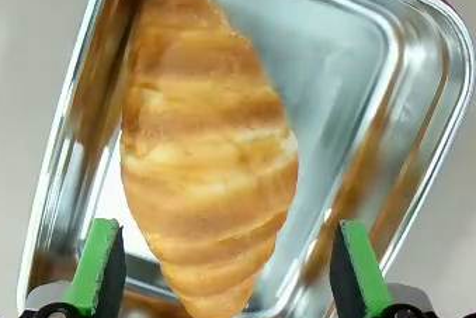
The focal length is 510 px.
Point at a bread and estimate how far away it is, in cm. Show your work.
Location: (209, 152)
Opposite edges: (121, 154), (296, 154)
Apparent size = 296 - 121 = 175 px
Physical size ≈ 6.6 cm
Depth = focal length · physical size / apparent size = 510 · 6.6 / 175 = 19.2 cm
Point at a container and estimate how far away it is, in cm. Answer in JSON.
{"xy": [365, 54], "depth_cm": 20.6}
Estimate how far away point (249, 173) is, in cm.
18.0
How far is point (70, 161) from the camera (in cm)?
18.8
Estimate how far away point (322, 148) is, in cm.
21.8
